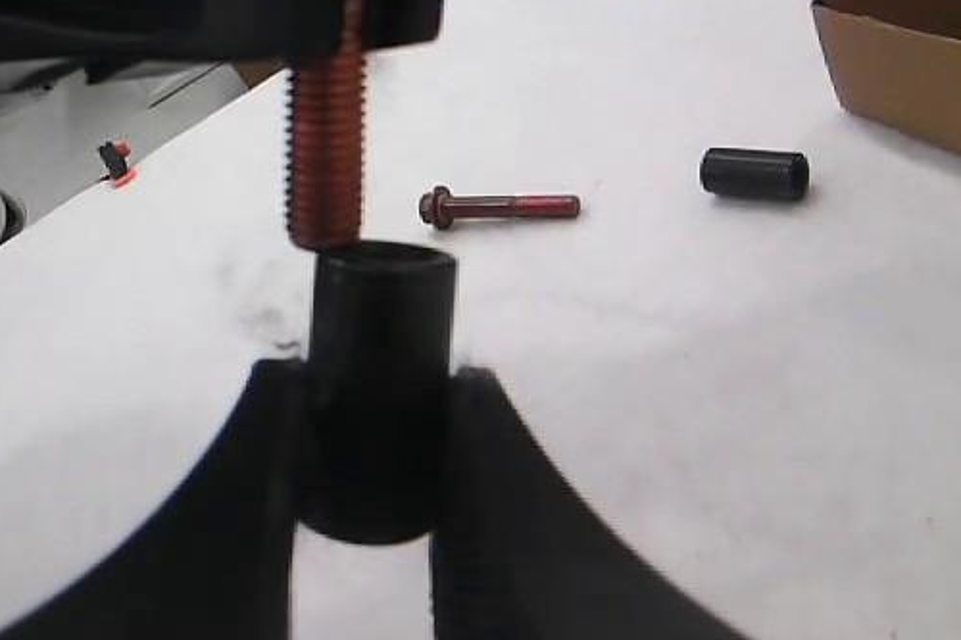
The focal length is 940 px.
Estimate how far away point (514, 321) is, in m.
0.350
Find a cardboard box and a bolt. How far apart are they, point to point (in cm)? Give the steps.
Cardboard box: at (927, 81), depth: about 30.1 cm
Bolt: at (441, 206), depth: about 41.0 cm
Gap in the image plane: about 15.2 cm
Depth gap = 41.0 - 30.1 = 10.9 cm
Straight-line distance = sqrt(gap in the image plane^2 + depth gap^2) = sqrt(15.2^2 + 10.9^2) = 18.7 cm
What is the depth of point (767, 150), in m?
0.336
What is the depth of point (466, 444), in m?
0.096
